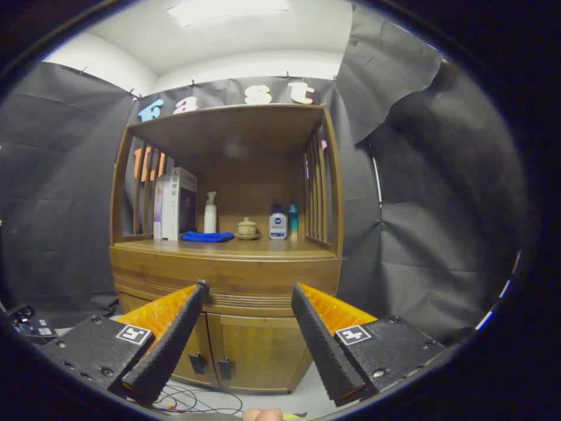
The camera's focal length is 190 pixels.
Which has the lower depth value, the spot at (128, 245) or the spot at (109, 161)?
the spot at (128, 245)
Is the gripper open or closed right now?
The gripper is open, with a wide gap between its two fingers.
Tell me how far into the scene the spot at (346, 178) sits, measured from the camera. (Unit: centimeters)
102.1 centimetres
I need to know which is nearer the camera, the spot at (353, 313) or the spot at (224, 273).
the spot at (353, 313)
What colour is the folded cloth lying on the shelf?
The cloth is bright blue.
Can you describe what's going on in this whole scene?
A gripper points towards a wooden cabinet with an open shelf holding box-like or book-like items, a few bottles, a small lidded pot and a folded cloth. Dark sheeting covers the walls around it, with colourful letters stuck up above the cabinet. Some cables lie on the pale floor below.
